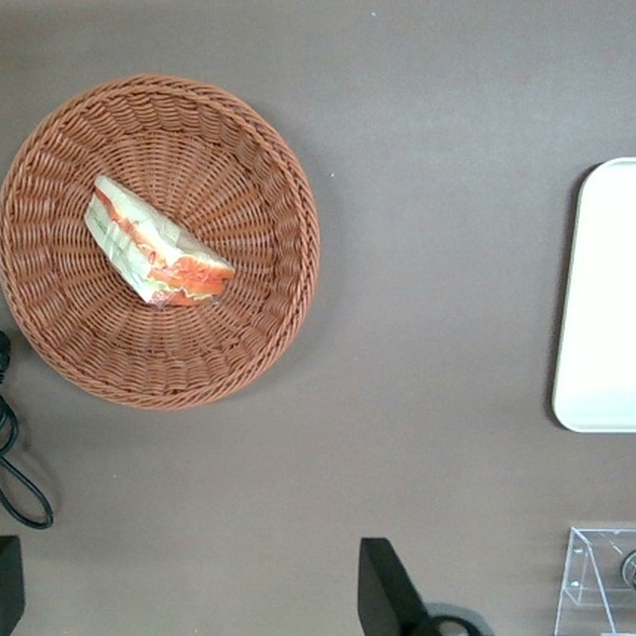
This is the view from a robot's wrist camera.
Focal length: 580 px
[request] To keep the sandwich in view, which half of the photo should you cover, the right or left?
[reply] right
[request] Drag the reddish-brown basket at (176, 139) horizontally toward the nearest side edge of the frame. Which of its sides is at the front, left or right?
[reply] left
